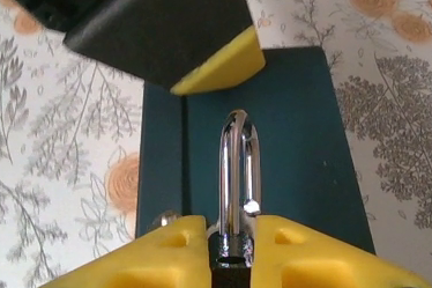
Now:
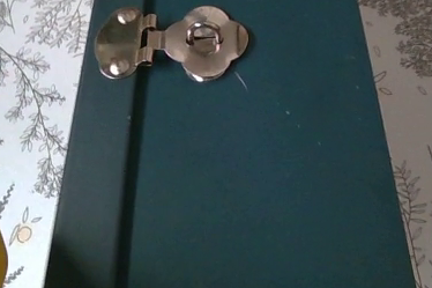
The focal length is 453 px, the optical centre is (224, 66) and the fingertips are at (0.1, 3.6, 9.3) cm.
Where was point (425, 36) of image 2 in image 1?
[401, 158]
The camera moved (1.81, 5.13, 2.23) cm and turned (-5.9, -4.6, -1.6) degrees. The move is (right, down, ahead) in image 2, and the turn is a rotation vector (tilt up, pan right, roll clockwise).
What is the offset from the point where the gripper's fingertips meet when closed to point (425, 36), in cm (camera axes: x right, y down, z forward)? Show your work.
Match in image 1: (401, 158)
Lens distortion: small
With the camera's turn undone = (401, 158) rotated by (5.9, 4.6, 1.6) degrees = (439, 118)
Shift in y = 118 - 36 = 82 px
Pixels from centre = 118 - 66 = 52 px
Depth = (focal length * move down - pixels from centre * move ahead) / shift = (453 * 5.13 - 52 * 2.23) / 82 = (2323.89 - 115.96) / 82 = 2207.93 / 82 = 26.9 cm
Right of the camera = (x - centre x) * depth / focal length = (425 - 224) * 26.9 / 453 = 11.9 cm
Down from the camera = (y - centre y) * depth / focal length = (36 - 66) * 26.9 / 453 = -1.8 cm
From the fingertips = (right, down, depth) - fingertips = (11.9, -1.8, 26.9) - (0.1, 3.6, 9.3) = (11.8, -5.4, 17.6) cm
Would the fingertips close on that exact spot? no
